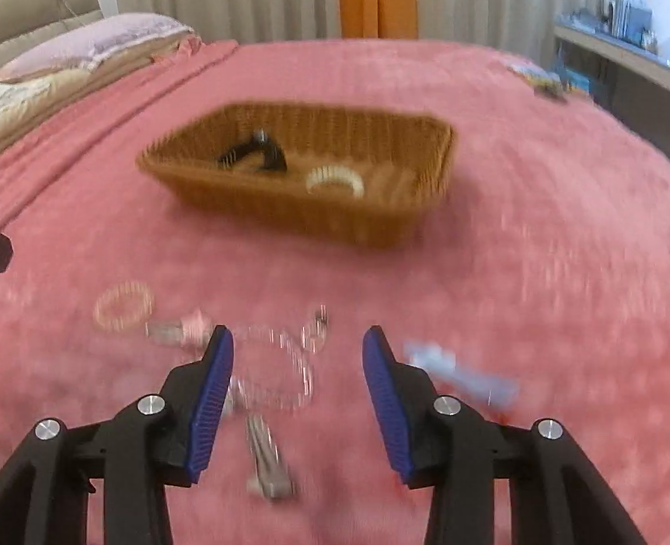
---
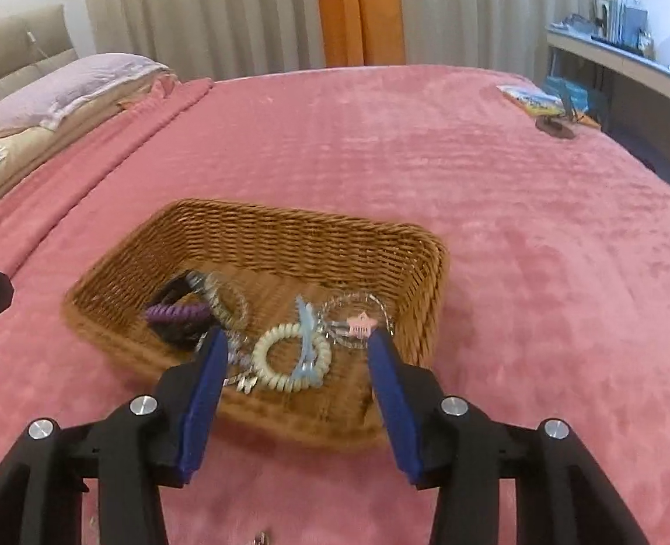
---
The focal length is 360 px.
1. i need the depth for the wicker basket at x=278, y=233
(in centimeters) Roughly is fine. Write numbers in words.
Thirty-three centimetres
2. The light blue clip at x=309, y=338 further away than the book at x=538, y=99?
No
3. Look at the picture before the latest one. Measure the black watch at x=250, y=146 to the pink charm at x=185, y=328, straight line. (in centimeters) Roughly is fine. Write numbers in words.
Twenty centimetres
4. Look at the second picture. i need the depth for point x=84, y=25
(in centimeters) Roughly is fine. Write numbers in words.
One hundred thirty-six centimetres
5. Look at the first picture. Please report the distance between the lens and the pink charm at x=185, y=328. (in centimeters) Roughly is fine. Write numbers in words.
Twenty-two centimetres
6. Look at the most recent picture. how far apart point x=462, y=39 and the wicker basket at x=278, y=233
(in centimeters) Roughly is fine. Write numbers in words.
One hundred eighty-four centimetres
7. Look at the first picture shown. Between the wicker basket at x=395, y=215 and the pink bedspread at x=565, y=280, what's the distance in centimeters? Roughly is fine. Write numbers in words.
Sixteen centimetres
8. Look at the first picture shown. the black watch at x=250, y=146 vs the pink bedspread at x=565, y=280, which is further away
The black watch
